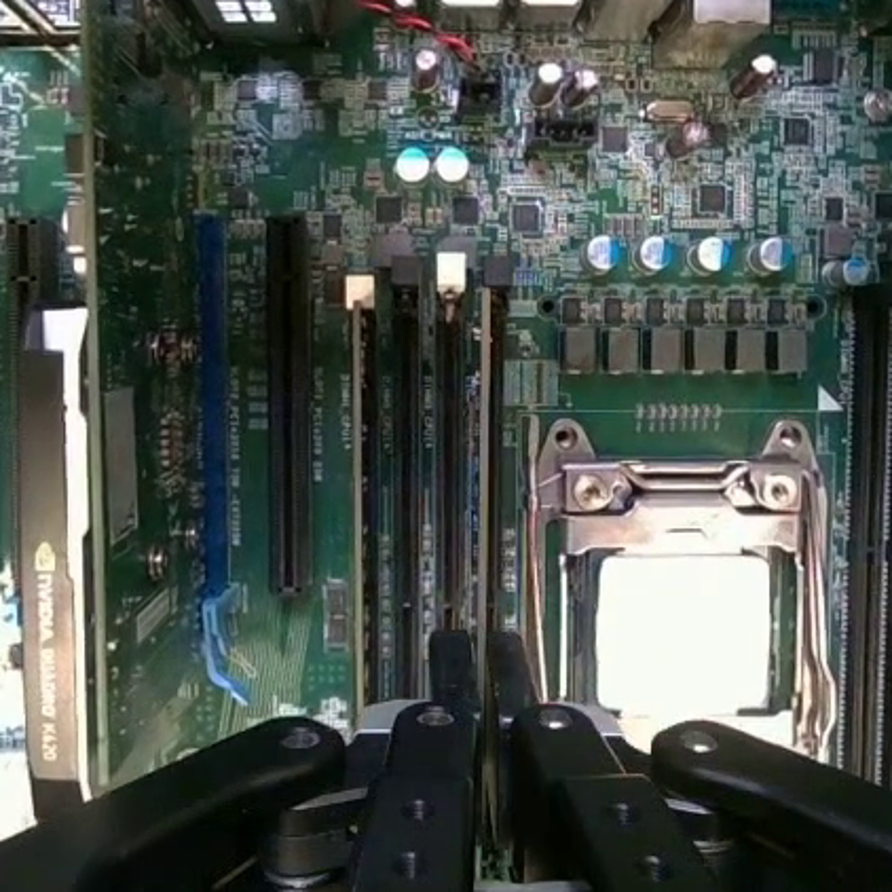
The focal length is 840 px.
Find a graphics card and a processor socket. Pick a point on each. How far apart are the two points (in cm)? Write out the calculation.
Graphics card: pixel (56, 565), depth ≈ 13.5 cm
Processor socket: pixel (690, 595), depth ≈ 20.1 cm
Offset across the image ≈ 12.7 cm
Depth offset = 20.1 − 13.5 = 6.6 cm
Straight-line distance = √(offset across the image² + depth offset²) = √(12.7² + 6.6²) = 14.3 cm
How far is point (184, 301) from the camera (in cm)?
17.8
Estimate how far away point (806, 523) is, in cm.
20.5
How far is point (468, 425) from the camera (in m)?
0.201
